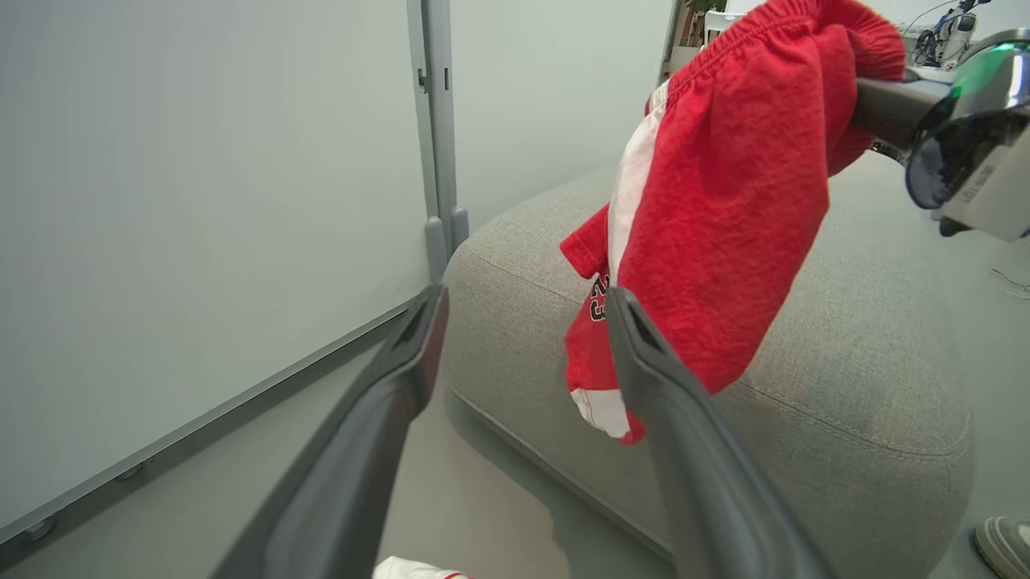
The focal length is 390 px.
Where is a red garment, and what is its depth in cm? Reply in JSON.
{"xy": [702, 234], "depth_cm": 19.2}
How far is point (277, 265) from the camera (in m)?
0.57
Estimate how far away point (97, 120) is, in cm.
36.8
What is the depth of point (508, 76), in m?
0.80
